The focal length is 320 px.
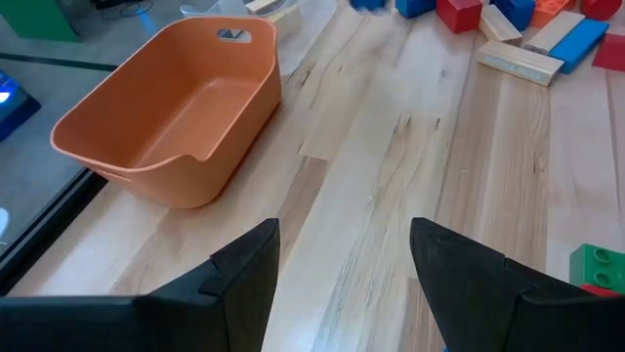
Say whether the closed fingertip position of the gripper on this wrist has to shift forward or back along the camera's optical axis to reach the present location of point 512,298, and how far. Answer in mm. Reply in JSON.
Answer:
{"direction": "back", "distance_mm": 51}

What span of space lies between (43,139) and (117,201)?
2064 mm

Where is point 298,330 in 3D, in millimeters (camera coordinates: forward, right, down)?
(217, -12, 104)

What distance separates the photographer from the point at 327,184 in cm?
28.6

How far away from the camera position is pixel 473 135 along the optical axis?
0.948 feet

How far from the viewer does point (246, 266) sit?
0.071m

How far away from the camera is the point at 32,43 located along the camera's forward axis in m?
2.649

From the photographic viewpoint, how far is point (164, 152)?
344mm

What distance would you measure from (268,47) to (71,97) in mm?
2334

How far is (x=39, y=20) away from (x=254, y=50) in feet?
10.782

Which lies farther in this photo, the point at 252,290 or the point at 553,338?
the point at 252,290

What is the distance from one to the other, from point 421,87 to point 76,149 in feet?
1.114

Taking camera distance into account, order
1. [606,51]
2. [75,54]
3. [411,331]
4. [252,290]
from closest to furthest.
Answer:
[252,290], [411,331], [606,51], [75,54]

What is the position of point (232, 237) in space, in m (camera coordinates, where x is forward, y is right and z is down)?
(0.270, -0.070, 0.050)

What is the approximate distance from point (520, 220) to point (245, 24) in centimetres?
30.7

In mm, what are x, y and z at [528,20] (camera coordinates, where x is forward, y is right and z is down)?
(360, 246, -183)

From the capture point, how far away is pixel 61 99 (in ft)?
6.710

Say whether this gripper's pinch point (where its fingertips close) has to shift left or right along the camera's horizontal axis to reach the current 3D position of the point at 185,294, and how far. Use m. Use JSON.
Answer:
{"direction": "left", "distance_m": 0.034}

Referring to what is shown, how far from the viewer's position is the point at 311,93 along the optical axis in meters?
0.365

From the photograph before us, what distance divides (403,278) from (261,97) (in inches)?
8.26

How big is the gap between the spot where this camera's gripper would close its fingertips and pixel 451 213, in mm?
169

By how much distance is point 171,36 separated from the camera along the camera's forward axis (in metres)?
0.350

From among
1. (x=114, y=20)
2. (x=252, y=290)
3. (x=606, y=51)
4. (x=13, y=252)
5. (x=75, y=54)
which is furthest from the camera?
(x=114, y=20)

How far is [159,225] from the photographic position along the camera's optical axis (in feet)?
0.952

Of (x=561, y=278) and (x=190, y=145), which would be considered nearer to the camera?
(x=561, y=278)

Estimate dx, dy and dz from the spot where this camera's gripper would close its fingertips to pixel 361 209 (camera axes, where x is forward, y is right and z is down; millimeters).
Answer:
(154, 28, 7)

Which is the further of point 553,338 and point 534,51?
point 534,51
